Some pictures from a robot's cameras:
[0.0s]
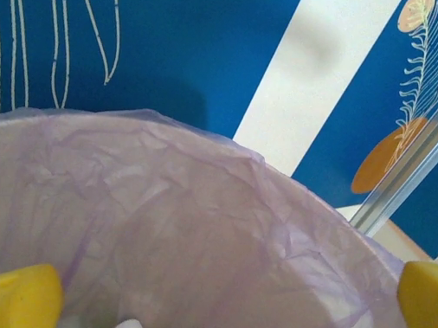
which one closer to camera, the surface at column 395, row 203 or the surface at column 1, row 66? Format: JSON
{"estimate": "surface at column 1, row 66"}
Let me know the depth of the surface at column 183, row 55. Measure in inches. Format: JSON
{"estimate_in": 9.8}
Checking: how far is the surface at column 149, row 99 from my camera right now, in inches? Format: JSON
{"estimate_in": 10.2}
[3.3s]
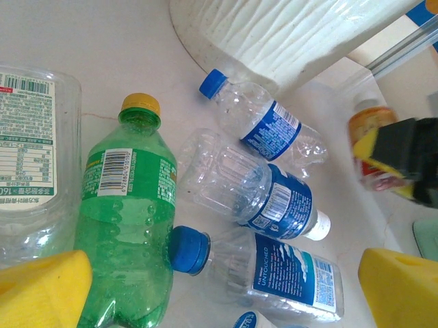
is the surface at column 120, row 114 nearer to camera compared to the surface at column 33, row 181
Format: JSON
{"estimate": false}
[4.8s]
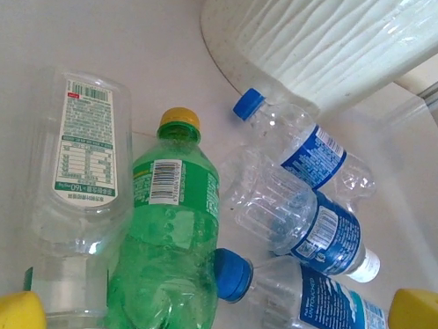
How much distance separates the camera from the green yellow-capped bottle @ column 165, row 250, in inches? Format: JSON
{"estimate_in": 7.1}
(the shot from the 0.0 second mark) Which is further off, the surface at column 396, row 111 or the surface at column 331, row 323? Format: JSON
{"estimate": "surface at column 396, row 111"}
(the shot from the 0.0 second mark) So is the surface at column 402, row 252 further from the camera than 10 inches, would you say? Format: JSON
{"estimate": true}
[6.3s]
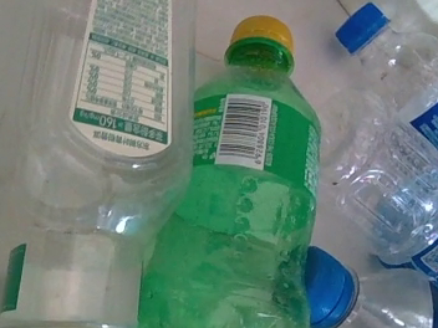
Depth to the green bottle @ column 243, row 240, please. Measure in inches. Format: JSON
{"estimate_in": 6.3}
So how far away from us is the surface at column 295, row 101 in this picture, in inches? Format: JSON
{"estimate_in": 7.5}
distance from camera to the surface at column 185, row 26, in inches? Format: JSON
{"estimate_in": 7.0}
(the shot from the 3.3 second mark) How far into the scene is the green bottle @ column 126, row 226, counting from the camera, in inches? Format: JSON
{"estimate_in": 5.8}
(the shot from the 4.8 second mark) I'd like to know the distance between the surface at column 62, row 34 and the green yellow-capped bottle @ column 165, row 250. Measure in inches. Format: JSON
{"estimate_in": 8.3}
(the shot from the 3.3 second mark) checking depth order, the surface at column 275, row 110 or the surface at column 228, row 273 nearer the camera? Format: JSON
{"estimate": "surface at column 228, row 273"}
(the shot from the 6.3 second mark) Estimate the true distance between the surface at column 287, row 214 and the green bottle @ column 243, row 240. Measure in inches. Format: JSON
{"estimate_in": 0.8}
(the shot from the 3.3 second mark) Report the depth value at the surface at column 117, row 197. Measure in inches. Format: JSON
{"estimate_in": 6.0}
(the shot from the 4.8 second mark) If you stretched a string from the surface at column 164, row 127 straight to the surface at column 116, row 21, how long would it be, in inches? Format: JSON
{"estimate_in": 5.7}
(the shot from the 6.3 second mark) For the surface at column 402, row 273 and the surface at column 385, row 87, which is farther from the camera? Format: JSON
{"estimate": "surface at column 385, row 87"}
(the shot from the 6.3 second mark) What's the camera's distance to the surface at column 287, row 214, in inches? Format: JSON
{"estimate_in": 6.7}
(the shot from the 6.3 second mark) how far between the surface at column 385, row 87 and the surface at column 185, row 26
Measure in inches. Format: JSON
{"estimate_in": 6.4}
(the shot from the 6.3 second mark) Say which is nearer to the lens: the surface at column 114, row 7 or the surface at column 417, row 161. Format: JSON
{"estimate": "surface at column 114, row 7"}
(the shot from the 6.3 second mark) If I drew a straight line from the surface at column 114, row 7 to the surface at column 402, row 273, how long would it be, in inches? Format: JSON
{"estimate_in": 6.3}
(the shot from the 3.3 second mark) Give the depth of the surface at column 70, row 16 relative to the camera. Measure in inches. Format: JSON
{"estimate_in": 10.0}
